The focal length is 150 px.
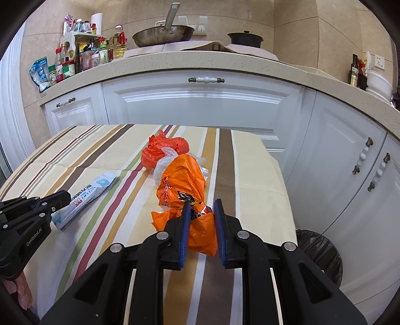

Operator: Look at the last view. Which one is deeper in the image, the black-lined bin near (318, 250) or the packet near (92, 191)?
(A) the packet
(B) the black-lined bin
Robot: B
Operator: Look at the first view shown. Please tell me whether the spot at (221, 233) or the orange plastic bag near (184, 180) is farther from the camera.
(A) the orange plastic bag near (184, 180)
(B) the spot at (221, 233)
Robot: A
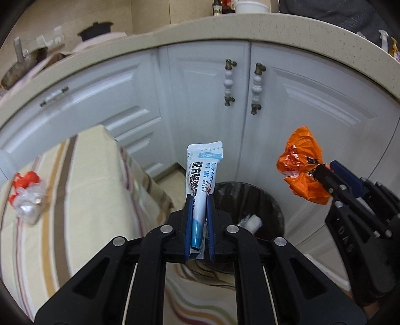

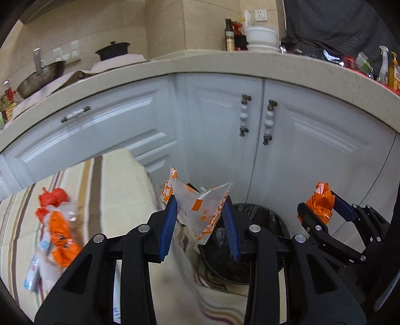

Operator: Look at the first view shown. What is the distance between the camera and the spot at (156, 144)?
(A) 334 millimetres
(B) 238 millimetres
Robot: B
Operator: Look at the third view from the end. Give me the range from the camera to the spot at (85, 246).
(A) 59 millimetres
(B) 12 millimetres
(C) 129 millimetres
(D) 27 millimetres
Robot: C
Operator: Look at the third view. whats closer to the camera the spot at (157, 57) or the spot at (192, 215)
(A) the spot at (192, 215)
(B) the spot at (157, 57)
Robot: A
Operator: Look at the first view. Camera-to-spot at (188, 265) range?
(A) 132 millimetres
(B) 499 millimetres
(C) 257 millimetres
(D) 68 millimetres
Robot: A
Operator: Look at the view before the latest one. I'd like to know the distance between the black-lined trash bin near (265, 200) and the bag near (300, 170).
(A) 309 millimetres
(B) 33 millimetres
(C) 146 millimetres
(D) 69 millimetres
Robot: A
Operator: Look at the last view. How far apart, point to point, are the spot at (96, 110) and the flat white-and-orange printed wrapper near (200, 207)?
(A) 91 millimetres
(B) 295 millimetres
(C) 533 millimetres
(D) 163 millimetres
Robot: C
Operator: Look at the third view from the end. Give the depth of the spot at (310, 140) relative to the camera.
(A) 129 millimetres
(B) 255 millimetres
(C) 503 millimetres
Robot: C
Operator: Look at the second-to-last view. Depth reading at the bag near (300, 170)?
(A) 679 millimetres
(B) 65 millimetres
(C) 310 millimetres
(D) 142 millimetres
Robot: D
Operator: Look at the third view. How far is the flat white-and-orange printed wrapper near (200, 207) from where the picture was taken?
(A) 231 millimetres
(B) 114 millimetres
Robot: B
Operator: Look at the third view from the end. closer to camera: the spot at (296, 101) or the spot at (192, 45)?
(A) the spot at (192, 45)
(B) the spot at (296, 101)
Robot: A
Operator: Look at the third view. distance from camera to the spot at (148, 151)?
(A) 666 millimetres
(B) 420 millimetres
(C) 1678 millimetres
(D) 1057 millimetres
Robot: A
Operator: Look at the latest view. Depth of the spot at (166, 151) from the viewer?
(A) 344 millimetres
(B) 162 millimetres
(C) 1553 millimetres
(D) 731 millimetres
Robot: D
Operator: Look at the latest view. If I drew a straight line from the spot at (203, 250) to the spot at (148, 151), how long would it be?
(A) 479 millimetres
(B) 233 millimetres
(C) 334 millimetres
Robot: A
